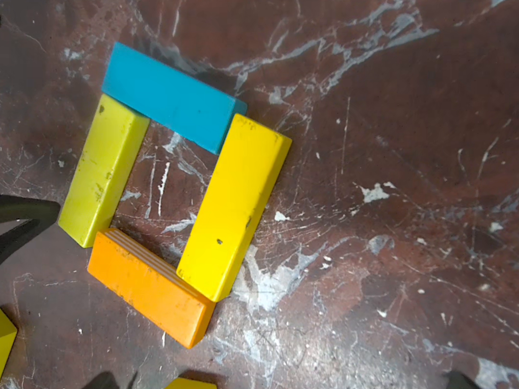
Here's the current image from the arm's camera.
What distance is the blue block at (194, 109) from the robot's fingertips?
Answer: Approximately 13.4 cm
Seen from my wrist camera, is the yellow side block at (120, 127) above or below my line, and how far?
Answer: Up 3.7 cm
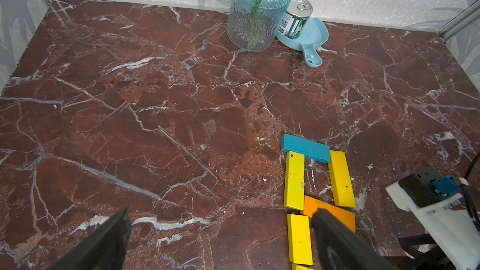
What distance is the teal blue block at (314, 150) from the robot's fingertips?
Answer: Approximately 30.5 cm
